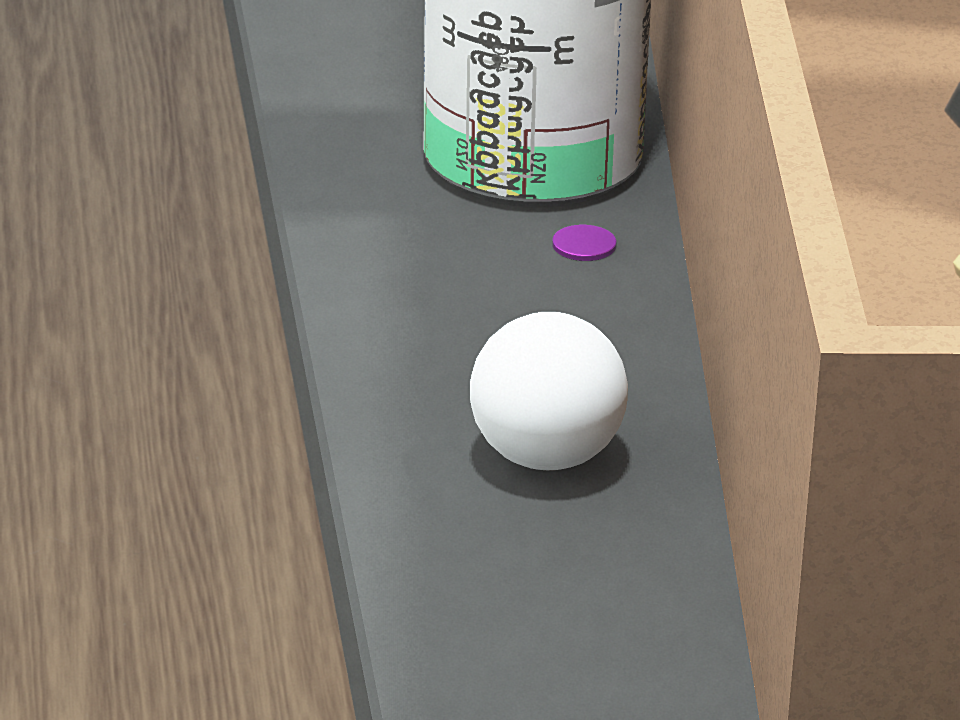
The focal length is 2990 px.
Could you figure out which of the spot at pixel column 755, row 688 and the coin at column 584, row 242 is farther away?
coin at column 584, row 242

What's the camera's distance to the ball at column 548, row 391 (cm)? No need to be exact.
73

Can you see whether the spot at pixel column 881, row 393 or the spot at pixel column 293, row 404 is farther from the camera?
spot at pixel column 293, row 404

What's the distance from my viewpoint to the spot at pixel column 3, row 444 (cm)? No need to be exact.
243

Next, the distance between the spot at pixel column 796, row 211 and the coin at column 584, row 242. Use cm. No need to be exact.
23

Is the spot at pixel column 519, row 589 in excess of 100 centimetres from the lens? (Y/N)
N

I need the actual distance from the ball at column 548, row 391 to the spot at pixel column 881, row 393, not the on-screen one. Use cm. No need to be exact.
16

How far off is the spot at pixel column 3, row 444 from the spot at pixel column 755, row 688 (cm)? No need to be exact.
180

